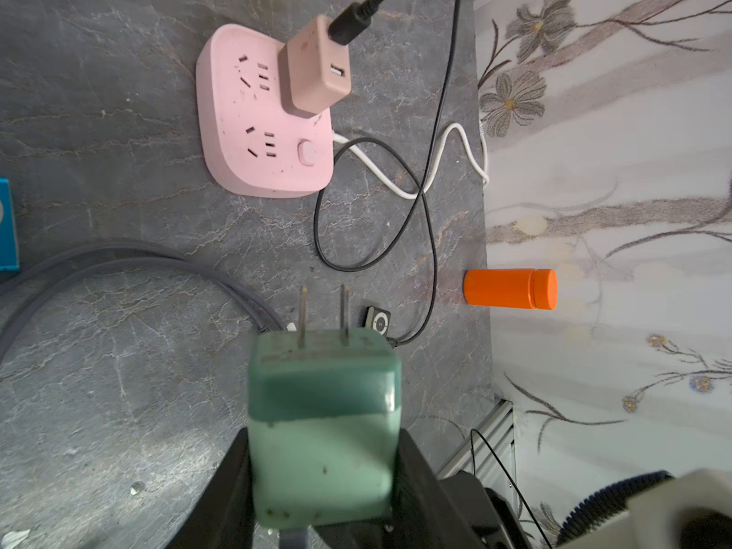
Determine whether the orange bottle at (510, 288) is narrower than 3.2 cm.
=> No.
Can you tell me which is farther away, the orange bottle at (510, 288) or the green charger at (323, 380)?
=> orange bottle
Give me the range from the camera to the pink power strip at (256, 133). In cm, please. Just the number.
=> 20.2
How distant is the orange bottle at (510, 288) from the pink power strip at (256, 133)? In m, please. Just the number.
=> 0.405
